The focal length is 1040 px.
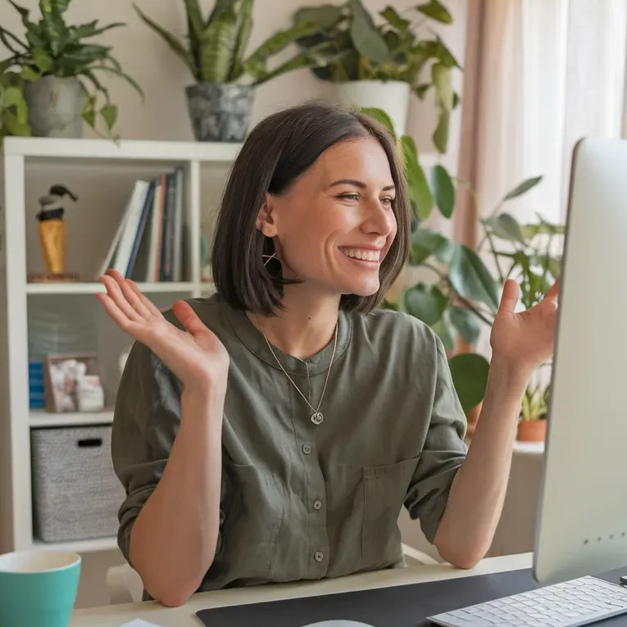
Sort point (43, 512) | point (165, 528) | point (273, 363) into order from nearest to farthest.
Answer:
point (165, 528) < point (273, 363) < point (43, 512)

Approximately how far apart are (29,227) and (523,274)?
1.39 m

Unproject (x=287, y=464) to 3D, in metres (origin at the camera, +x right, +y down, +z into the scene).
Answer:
(-0.04, 0.20, 1.40)

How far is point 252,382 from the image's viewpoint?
4.71ft

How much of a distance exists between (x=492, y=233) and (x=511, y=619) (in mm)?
1682

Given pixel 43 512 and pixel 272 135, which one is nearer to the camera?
pixel 272 135

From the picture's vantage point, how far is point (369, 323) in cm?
159

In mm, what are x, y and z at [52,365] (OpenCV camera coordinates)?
(-690, 139, 2794)

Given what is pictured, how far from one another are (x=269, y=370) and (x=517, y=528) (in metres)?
1.39

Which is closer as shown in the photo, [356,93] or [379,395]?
[379,395]

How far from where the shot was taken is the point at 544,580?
86cm

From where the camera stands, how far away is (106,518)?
2.78 meters

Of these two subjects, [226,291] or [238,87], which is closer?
[226,291]

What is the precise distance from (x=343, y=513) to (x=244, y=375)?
0.23 m

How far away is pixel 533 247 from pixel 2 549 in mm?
1727

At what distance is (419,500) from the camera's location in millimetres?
1471

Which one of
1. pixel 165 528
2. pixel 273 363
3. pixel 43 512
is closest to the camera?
pixel 165 528

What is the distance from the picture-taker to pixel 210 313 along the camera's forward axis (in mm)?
1499

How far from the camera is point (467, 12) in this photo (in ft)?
10.6

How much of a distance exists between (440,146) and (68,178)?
108 centimetres

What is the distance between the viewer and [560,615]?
1086 mm

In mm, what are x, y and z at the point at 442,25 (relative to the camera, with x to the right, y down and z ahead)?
(418, -933, 3407)

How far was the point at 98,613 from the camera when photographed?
3.74 feet
